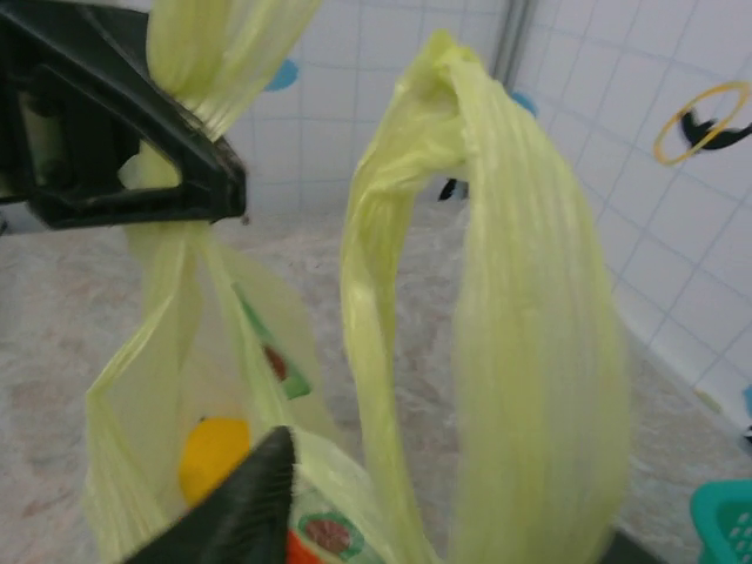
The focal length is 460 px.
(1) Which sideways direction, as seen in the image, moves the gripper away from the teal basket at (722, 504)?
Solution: left
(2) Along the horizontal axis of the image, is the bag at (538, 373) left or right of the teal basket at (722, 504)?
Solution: left
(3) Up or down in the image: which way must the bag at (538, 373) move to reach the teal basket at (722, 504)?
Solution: down
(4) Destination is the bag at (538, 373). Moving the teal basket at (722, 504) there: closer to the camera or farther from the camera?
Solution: closer
